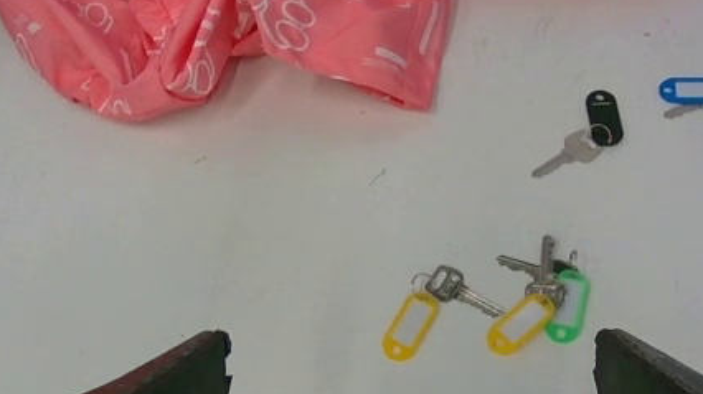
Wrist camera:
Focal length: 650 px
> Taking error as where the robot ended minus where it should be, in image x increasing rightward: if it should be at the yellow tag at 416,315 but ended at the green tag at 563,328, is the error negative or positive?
positive
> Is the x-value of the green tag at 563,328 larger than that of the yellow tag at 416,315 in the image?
yes
